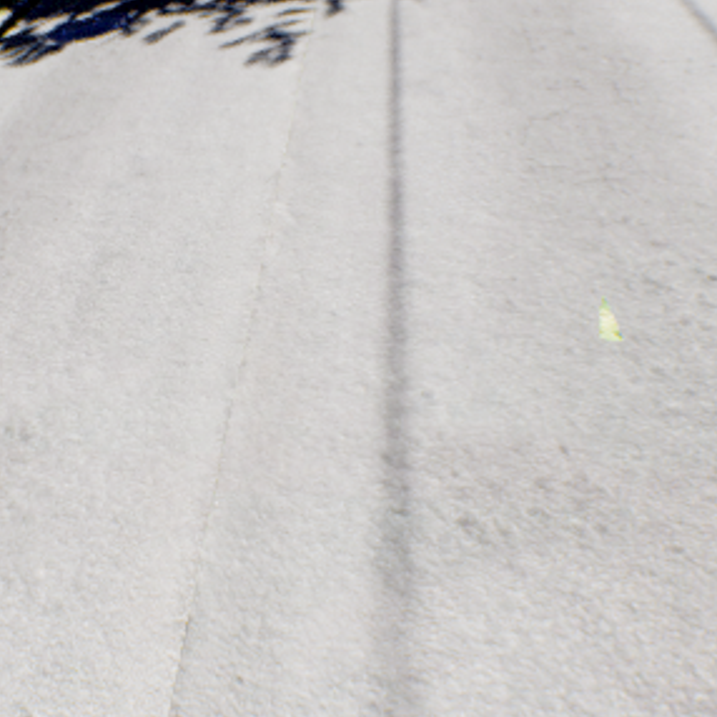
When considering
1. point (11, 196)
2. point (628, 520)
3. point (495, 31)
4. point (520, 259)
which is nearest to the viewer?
point (628, 520)

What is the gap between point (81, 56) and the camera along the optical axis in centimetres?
902

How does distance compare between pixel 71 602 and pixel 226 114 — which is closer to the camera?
pixel 71 602

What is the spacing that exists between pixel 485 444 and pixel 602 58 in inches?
190

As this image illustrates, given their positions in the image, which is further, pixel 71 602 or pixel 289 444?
pixel 289 444

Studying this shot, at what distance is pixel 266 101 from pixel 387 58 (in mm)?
1351

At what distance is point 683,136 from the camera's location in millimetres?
6311

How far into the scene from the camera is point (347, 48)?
829 centimetres

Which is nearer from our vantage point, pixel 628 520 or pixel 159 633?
pixel 159 633

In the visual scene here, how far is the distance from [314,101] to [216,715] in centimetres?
567

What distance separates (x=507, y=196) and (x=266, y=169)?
1.87 m

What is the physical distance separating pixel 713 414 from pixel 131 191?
14.2 ft

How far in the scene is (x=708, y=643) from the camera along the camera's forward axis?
3344 millimetres

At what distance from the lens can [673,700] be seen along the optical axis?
125 inches

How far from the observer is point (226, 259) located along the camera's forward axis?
5.43 m

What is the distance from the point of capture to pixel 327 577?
139 inches

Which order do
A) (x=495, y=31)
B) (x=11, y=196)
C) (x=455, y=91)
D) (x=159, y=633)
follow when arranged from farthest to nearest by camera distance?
(x=495, y=31) > (x=455, y=91) > (x=11, y=196) > (x=159, y=633)

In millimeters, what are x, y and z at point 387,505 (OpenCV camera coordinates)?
(91, 653, 3823)

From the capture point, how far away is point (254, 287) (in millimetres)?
5164

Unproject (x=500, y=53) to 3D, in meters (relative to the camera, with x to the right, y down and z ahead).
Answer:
(1.25, -2.88, 7.80)

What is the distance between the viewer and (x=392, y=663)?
325 centimetres

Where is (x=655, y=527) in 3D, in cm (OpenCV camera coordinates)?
(117, 68, 373)

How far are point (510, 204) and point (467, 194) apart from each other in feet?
1.02
